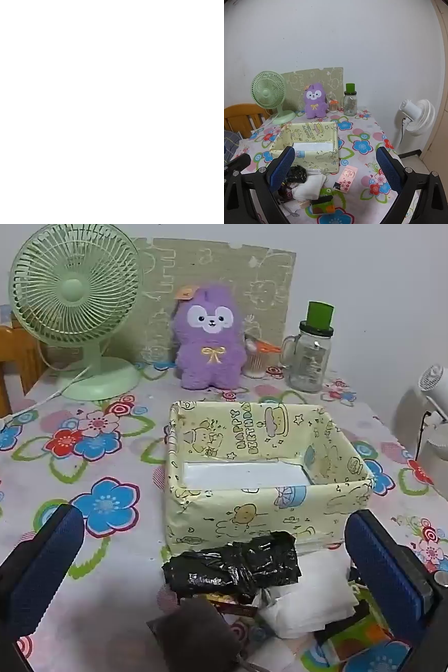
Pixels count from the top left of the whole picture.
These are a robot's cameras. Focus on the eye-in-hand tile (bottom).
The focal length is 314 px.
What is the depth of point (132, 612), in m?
0.239
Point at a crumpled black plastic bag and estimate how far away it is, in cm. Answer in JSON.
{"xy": [235, 563], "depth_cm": 23.6}
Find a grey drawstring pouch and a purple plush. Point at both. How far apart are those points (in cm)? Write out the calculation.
Grey drawstring pouch: at (197, 642), depth ≈ 19.0 cm
Purple plush: at (207, 339), depth ≈ 58.8 cm
Gap in the image plane ≈ 31.7 cm
Depth gap = 58.8 − 19.0 = 39.8 cm
Total distance = √(gap in the image plane² + depth gap²) = √(31.7² + 39.8²) = 50.9 cm
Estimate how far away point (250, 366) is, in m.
0.677
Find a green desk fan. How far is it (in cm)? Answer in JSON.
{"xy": [75, 306], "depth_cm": 41.5}
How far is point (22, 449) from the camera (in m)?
0.410
